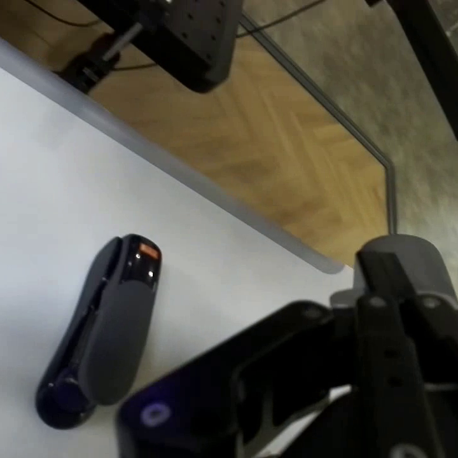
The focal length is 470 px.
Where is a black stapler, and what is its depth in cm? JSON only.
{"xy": [90, 374], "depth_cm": 27.0}
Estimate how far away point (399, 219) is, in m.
2.46
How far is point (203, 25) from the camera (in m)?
0.47
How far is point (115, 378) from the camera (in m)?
0.28
